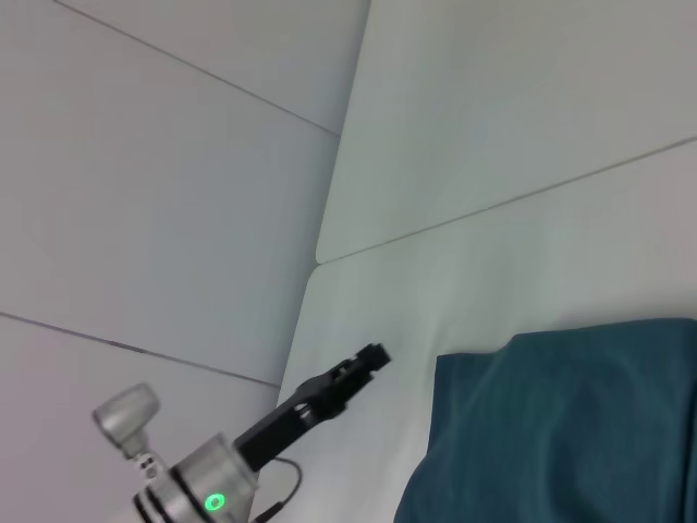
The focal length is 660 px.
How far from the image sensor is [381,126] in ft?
2.838

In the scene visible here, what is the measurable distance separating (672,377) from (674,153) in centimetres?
16.5

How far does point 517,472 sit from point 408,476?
0.173 m

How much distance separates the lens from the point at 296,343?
887 millimetres

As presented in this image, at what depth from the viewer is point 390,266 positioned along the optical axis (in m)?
0.729

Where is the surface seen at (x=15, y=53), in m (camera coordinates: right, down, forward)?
(-0.401, -0.249, 0.788)

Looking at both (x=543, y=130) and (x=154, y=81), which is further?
(x=154, y=81)

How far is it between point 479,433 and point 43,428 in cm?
54.6

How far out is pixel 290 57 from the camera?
96.9 cm

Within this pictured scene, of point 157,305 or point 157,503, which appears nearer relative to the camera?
point 157,503

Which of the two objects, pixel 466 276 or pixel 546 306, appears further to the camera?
pixel 466 276

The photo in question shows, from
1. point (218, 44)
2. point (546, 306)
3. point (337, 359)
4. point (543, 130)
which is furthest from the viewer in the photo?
point (218, 44)

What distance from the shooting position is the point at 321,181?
0.979 m

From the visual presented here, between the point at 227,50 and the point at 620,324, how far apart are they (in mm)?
700

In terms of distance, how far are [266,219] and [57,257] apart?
0.272 m

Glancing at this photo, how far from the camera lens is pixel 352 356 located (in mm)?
741

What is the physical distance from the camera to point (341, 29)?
1017 mm

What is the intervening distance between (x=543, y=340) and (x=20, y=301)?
1.994ft

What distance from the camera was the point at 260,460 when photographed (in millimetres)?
564

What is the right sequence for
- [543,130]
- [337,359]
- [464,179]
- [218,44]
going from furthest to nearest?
[218,44] → [337,359] → [464,179] → [543,130]

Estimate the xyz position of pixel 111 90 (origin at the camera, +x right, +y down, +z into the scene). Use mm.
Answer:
(-307, -219, 840)

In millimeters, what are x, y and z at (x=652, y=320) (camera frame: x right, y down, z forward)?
(170, 32, 381)

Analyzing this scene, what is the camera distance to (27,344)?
774 mm
